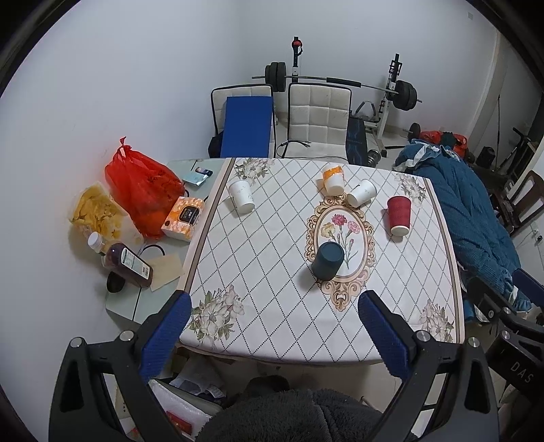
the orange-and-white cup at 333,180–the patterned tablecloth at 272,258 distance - 31 cm
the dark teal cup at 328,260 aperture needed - 6 cm
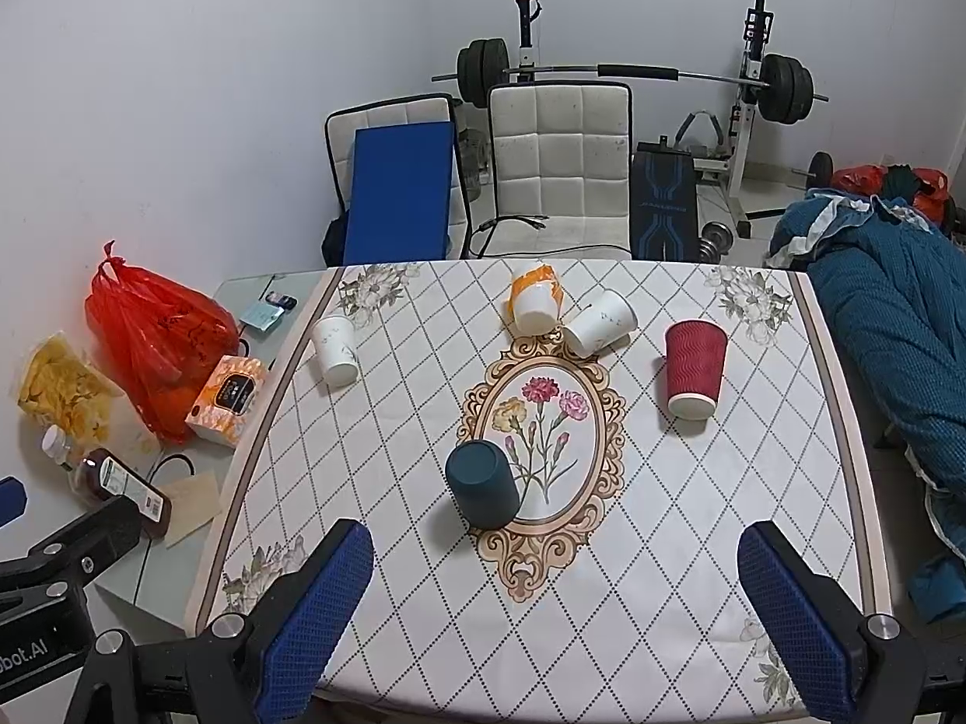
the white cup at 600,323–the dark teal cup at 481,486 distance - 29 cm
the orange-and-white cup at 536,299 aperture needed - 8 cm
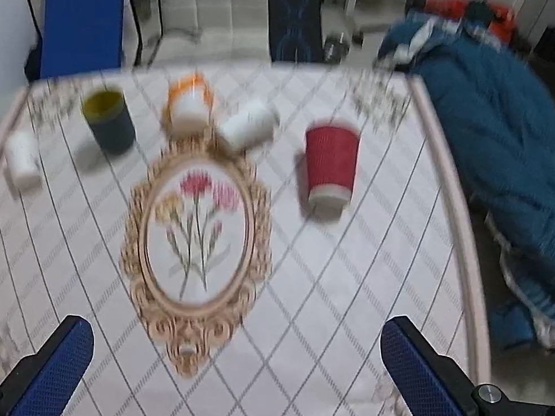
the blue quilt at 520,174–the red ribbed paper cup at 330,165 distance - 98 cm
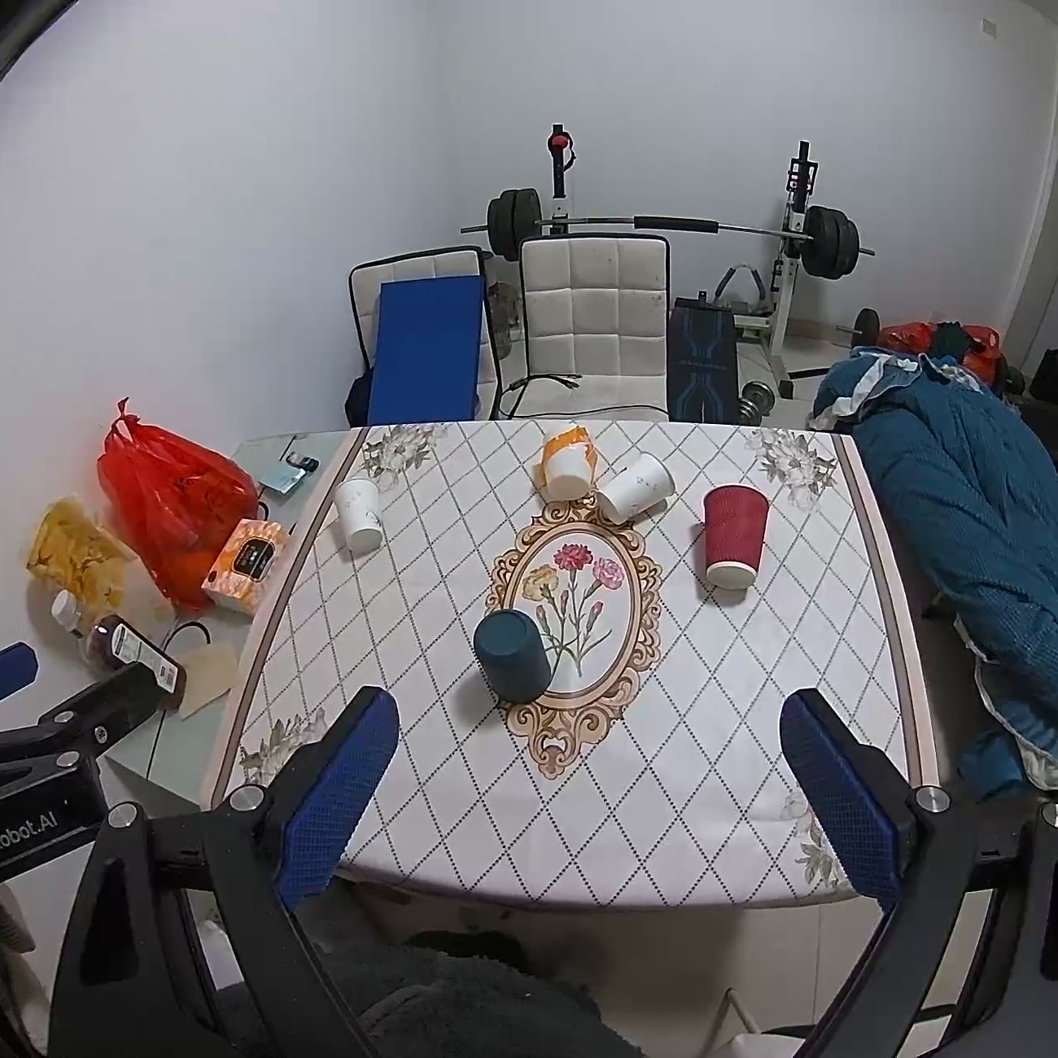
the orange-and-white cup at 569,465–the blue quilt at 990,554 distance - 113 cm
